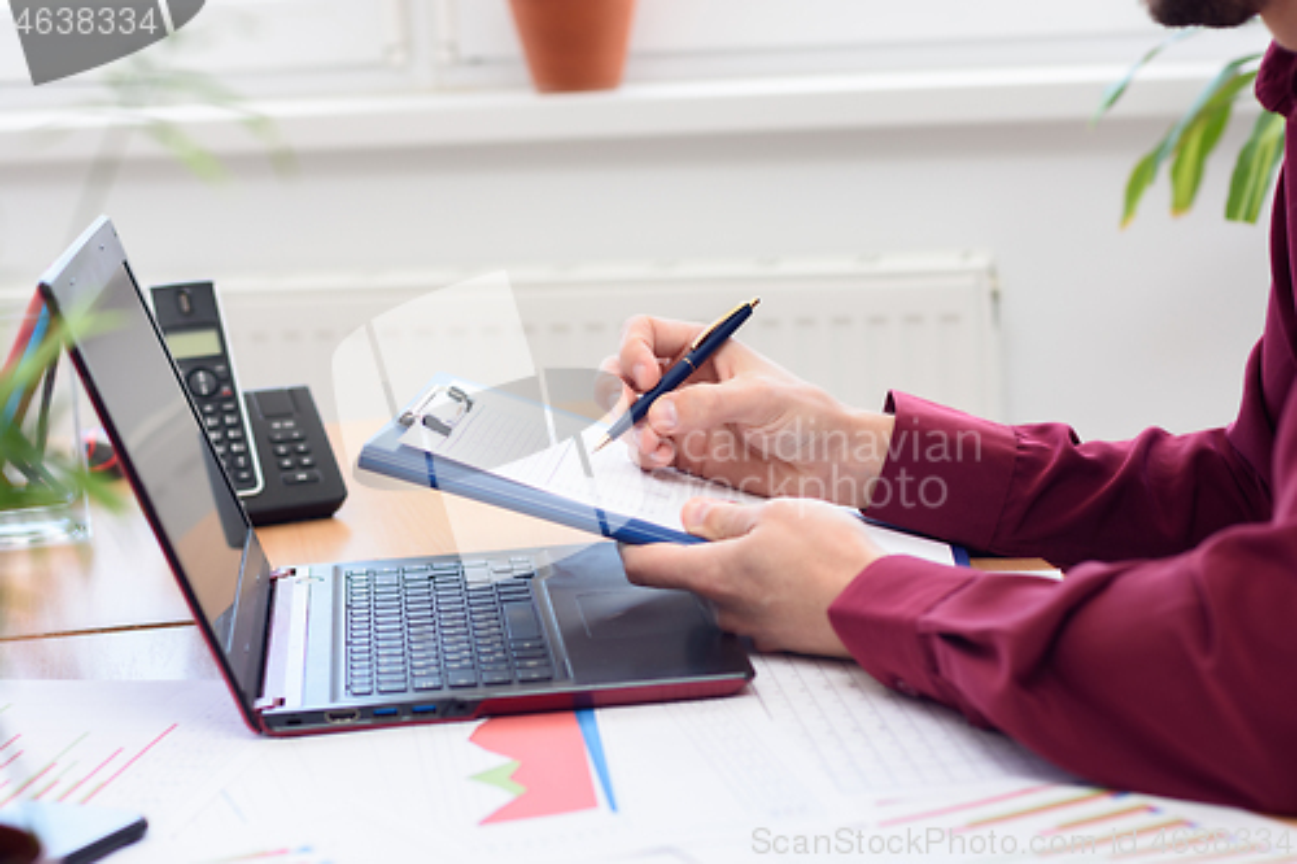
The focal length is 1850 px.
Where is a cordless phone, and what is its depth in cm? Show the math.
Position in the image: (252, 419)
Edge pixels: (159, 286), (317, 517)
Size in the image = √((317 - 159)² + (517 - 286)²) = 280 px
Actual size ≈ 18.0 cm
Depth = focal length · actual size / size in the image = 1850 · 18.0 / 280 = 118.9 cm
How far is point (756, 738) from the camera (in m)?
0.84
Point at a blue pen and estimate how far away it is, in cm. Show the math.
Position in the image: (683, 367)
Edge pixels: (595, 450), (758, 297)
Size in the image = √((758 - 595)² + (450 - 297)²) = 224 px
Actual size ≈ 13.6 cm
Depth = focal length · actual size / size in the image = 1850 · 13.6 / 224 = 112.3 cm
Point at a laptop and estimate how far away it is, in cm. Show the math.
Position in the image: (367, 603)
Edge pixels: (40, 286), (735, 691)
Size in the image = √((735 - 40)² + (691 - 286)²) = 804 px
Actual size ≈ 39.3 cm
Depth = focal length · actual size / size in the image = 1850 · 39.3 / 804 = 90.4 cm
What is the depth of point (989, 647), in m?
0.82
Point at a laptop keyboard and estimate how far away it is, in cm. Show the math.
Position in the image: (444, 626)
Edge pixels: (348, 631), (538, 624)
Size in the image = √((538 - 348)² + (631 - 624)²) = 190 px
Actual size ≈ 9.6 cm
Depth = focal length · actual size / size in the image = 1850 · 9.6 / 190 = 93.5 cm
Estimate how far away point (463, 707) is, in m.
0.86
